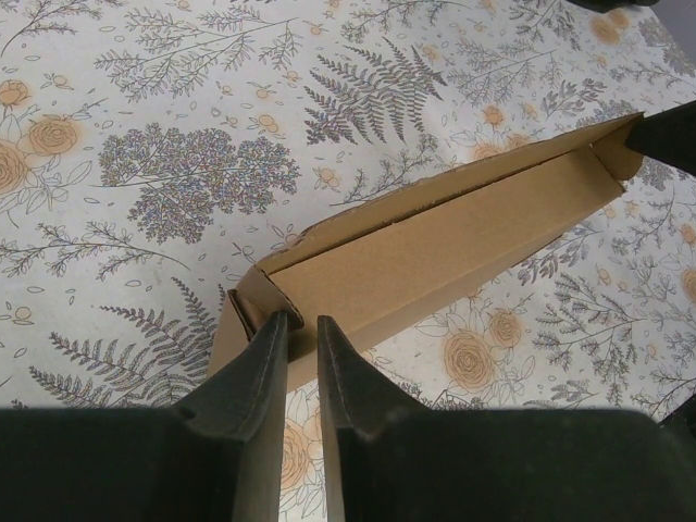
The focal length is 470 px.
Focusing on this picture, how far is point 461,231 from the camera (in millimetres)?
192

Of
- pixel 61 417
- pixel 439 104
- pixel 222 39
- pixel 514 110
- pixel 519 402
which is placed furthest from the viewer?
pixel 514 110

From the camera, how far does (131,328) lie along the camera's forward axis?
25.7 cm

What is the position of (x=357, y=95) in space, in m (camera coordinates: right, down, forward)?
(0.007, -0.134, 0.382)

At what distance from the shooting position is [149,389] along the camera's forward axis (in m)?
0.25

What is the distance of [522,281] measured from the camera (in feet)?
1.22

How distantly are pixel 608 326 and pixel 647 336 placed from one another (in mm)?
40

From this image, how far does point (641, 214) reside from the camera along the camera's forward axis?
453 mm

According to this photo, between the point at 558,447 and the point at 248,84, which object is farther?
the point at 248,84

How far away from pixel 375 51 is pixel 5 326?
346 mm

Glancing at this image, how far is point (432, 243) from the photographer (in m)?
0.18

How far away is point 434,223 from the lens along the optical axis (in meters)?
0.19

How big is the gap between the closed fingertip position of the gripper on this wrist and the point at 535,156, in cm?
13.4

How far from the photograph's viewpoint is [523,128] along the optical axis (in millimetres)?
439

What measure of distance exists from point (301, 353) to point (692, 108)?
0.19 metres

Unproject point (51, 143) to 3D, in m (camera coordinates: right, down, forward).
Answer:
(-0.186, -0.074, 0.278)

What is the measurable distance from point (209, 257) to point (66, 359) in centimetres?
9.8

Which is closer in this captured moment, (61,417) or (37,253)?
(61,417)

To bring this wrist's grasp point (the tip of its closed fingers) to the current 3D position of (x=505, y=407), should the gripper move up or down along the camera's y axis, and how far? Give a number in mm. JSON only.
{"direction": "down", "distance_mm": 84}

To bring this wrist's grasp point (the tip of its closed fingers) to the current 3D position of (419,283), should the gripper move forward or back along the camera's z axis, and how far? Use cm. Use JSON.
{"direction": "forward", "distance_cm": 2.9}

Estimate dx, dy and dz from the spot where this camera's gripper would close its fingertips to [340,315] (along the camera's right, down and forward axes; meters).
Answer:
(0.011, -0.001, 0.013)

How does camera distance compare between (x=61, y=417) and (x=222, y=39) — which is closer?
(x=61, y=417)

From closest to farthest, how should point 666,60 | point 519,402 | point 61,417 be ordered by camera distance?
1. point 61,417
2. point 519,402
3. point 666,60

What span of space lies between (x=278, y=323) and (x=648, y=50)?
62.3cm

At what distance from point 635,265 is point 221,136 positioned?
14.38 inches

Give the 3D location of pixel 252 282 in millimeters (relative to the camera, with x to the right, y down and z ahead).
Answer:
(-32, 7, 156)

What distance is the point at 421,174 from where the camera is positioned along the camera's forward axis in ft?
1.23
